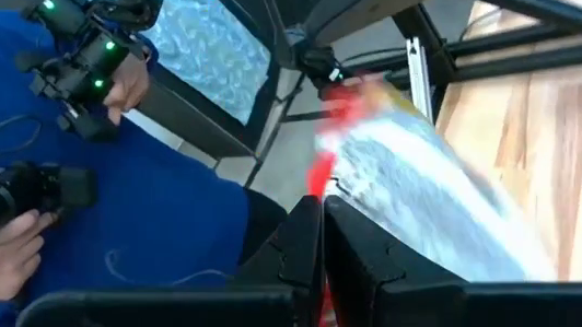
Guess how far point <495, 61> is from the lens. Approximately 51.2 cm
Tell me the distance from the viewpoint to point <542, 41>. Approximately 47.8 cm
Point <229, 146> is how far from the camera? Approximately 247.6 cm
I wonder if point <558, 73> is further away from the camera than point <228, 0>. (Y/N) N
Along the optical axis, what's the offset from point <562, 60> to point <403, 59>? Approximately 19.4 cm
Point <229, 146> to point <542, 41>, how far? Approximately 214.3 cm
